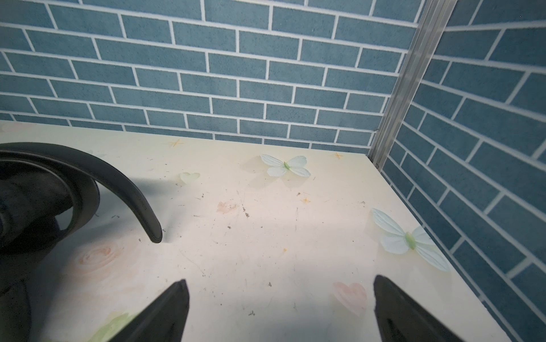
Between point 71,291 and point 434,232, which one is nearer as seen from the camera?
point 71,291

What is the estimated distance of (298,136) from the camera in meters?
0.486

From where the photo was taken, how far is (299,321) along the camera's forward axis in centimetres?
18.3

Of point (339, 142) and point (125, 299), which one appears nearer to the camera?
point (125, 299)

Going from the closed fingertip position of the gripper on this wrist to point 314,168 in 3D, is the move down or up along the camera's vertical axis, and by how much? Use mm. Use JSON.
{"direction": "up", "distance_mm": 63}

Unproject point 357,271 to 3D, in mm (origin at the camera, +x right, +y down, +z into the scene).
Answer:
(102, 110, 232)

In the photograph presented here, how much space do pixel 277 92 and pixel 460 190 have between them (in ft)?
1.208

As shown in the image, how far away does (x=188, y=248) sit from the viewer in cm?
22.9

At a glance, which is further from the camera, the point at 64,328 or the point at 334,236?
the point at 334,236

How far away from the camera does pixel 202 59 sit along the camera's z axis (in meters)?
0.394

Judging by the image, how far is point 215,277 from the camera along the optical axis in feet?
0.677

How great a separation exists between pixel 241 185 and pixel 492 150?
37.0 cm

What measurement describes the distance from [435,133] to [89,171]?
49.9 cm

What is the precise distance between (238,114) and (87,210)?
33.0cm

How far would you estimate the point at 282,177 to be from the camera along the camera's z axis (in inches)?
14.54

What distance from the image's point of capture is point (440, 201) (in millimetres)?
337

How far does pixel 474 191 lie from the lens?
28.4cm

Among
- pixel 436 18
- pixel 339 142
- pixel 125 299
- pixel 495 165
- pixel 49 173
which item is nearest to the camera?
pixel 49 173

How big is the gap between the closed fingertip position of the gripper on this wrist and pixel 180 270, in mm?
158

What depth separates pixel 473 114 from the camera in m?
0.291

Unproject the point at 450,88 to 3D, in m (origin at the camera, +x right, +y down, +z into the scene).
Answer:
(0.306, -0.139, 0.330)

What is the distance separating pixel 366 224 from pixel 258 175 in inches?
7.78

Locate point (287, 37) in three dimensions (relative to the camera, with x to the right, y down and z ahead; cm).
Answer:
(2.9, -24.9, 37.4)

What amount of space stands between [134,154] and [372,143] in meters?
0.551

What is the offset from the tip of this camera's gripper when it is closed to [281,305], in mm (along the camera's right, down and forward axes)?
(8, 72, 98)

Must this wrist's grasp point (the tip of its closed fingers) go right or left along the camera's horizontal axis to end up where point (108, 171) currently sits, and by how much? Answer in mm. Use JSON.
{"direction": "left", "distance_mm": 150}

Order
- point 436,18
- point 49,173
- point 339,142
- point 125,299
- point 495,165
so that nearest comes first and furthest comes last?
point 49,173, point 125,299, point 495,165, point 436,18, point 339,142
